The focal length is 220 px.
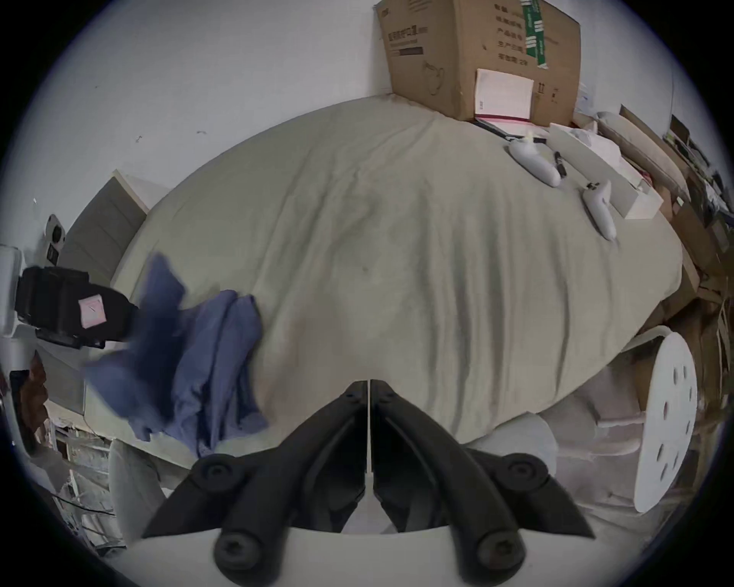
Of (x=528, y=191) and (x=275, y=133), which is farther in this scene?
(x=275, y=133)

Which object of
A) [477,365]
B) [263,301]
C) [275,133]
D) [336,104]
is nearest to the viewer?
[477,365]

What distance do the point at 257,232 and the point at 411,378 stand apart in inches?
11.30

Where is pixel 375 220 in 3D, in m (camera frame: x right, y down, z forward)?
(0.010, -0.089, 0.254)

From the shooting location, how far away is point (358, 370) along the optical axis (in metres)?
0.17

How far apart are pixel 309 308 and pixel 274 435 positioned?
0.13 metres

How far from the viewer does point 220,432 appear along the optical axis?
155 mm

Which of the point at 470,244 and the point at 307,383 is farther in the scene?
the point at 470,244

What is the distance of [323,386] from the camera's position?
0.17 m

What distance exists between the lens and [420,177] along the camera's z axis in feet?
0.95

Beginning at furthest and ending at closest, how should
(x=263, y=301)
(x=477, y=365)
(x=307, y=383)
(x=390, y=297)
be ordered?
(x=263, y=301), (x=390, y=297), (x=307, y=383), (x=477, y=365)

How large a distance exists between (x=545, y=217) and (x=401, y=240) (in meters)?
0.21

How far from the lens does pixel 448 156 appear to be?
1.031 ft

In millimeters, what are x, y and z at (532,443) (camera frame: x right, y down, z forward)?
(132, 119, 111)

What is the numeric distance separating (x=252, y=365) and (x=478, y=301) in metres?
0.23

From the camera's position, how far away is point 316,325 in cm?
19.9

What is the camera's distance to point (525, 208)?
228 mm

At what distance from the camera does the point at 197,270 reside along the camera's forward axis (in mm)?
290

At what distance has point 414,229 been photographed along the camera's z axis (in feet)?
0.78

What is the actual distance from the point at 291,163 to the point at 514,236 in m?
0.45

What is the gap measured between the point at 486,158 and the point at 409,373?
378 mm

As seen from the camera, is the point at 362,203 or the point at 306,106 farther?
the point at 306,106

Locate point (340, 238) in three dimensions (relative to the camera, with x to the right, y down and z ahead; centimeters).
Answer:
(-3.2, -6.6, 24.9)
